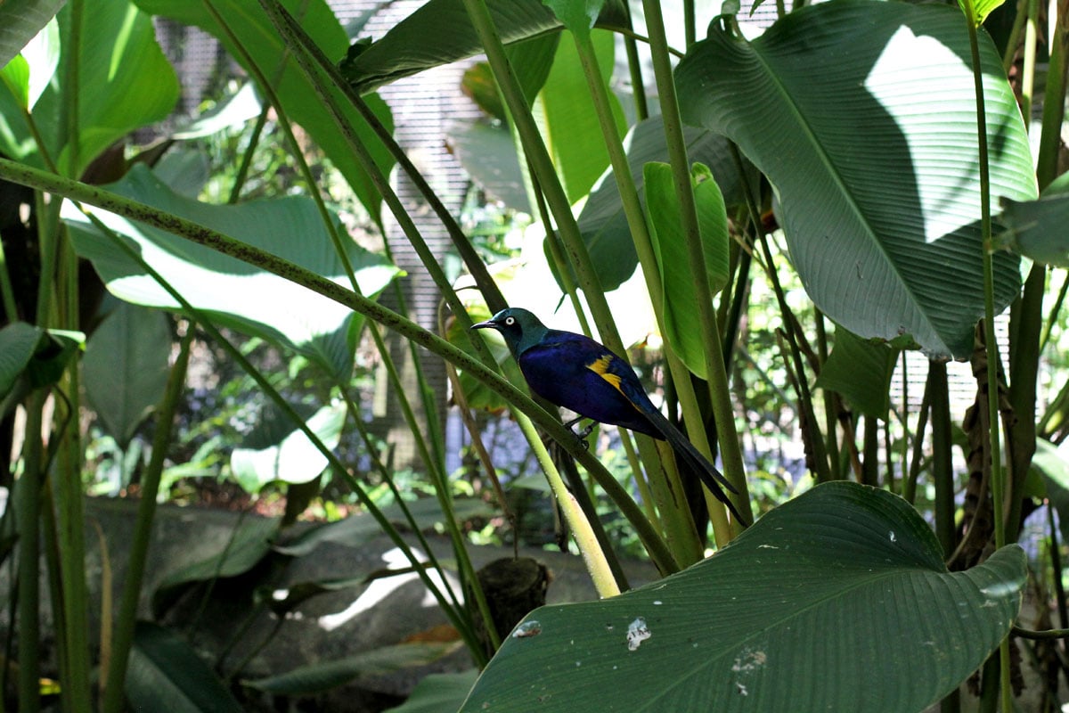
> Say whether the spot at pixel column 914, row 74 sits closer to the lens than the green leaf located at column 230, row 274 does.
Yes.
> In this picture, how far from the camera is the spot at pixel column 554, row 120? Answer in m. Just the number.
1.352
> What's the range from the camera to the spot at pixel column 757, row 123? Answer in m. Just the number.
0.934
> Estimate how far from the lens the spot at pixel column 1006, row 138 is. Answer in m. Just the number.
0.903
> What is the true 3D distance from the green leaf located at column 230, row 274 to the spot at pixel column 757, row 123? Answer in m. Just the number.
0.620
